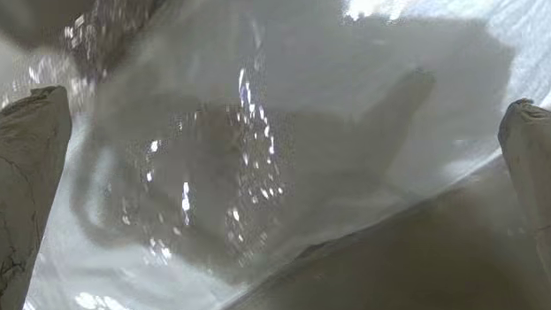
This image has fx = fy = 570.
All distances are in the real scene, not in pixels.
range pixel x=30, y=71 to pixel x=83, y=281	8.4 cm.
pixel x=164, y=20 z distance from camera	14.8 cm.
pixel x=13, y=85–pixel x=170, y=24 distance	6.0 cm.
straight-line distance pixel x=171, y=269 to pixel x=164, y=20	9.4 cm.
camera depth of pixel x=83, y=281	21.0 cm.
pixel x=171, y=269 depth from viewpoint	20.2 cm.
